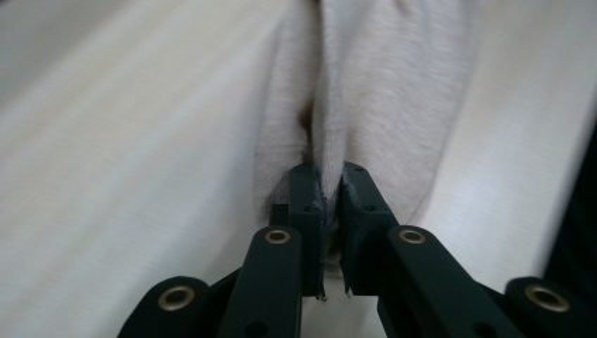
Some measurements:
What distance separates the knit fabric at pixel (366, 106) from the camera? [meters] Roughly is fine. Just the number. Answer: 0.11
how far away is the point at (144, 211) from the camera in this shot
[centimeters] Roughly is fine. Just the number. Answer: 12
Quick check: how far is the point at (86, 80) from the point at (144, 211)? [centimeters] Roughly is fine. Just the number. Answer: 7
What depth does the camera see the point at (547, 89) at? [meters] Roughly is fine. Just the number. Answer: 0.14
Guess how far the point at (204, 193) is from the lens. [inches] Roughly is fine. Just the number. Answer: 5
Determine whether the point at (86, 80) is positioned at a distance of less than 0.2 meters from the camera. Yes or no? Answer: yes
